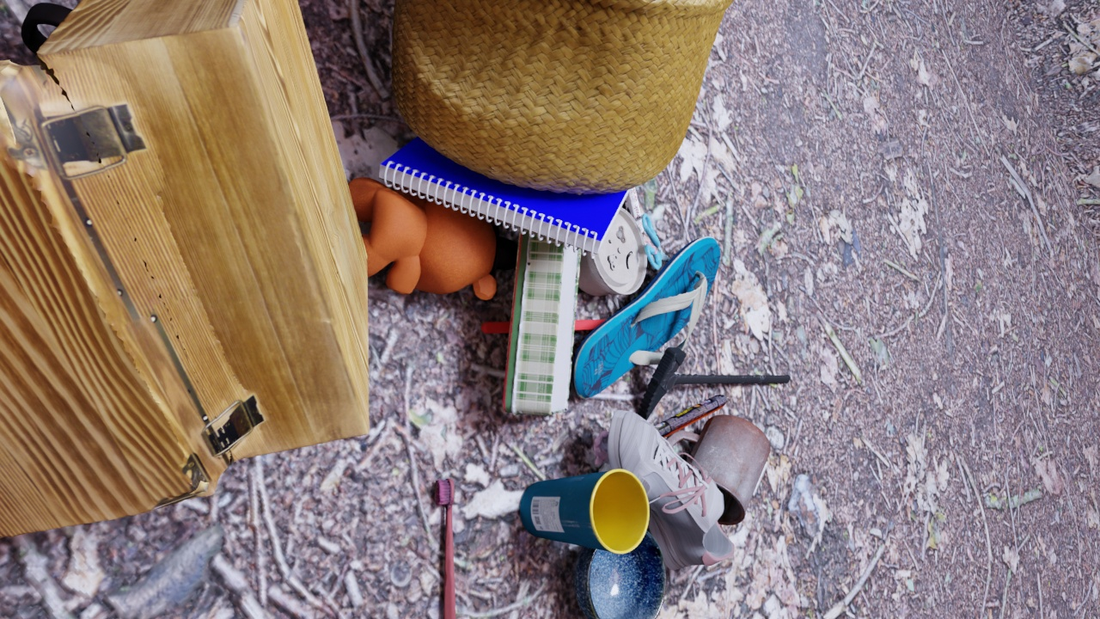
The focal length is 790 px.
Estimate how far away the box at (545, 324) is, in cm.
80.2
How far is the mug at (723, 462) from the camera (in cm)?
97.1
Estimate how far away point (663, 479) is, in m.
0.820
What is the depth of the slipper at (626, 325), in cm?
93.5
